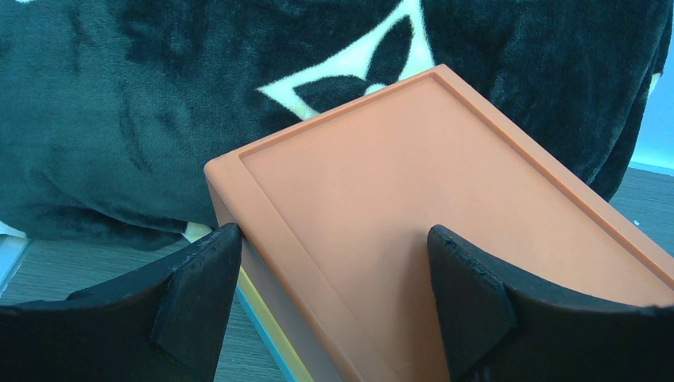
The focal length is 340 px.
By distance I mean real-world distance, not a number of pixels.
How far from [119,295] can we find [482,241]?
0.452 feet

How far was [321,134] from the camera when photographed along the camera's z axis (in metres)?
0.171

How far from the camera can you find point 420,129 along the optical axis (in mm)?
182

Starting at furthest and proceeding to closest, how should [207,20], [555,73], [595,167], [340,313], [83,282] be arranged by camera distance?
[83,282] > [595,167] > [555,73] > [207,20] > [340,313]

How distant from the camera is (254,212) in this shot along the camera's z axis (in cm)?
14.4

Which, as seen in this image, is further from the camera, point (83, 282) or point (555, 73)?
point (83, 282)

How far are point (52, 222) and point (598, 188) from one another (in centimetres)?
48.6

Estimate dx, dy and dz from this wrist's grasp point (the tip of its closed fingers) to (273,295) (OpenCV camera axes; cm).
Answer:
(-2.5, 2.7, 0.2)

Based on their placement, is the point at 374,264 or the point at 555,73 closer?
the point at 374,264

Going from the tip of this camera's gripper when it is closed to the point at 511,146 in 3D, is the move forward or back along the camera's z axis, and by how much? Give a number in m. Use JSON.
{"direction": "forward", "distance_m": 0.037}

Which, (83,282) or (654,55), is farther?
(83,282)

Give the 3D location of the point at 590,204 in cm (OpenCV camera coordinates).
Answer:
(12.7, 0.6, 17.0)

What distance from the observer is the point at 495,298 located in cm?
8.3

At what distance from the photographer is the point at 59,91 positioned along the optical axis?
23.1cm

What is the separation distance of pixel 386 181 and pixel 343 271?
0.158 feet

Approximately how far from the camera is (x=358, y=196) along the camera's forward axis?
6.11 inches

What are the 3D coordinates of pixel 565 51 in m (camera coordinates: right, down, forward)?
(0.167, -0.103, 0.248)

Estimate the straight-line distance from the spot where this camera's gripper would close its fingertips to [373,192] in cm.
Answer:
2.7

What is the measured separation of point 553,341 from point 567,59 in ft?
0.859

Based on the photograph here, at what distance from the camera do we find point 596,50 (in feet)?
0.828

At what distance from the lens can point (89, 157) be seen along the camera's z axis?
0.251 metres

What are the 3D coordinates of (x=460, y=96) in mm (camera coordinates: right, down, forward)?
(72, -56, 199)

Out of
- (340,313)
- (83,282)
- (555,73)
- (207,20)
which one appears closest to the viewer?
(340,313)

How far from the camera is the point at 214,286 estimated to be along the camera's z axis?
4.66 inches

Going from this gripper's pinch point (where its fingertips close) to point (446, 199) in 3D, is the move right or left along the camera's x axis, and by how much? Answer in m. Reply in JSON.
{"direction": "right", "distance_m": 0.054}

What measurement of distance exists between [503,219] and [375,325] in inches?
3.15

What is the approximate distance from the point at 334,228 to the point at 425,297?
0.046m
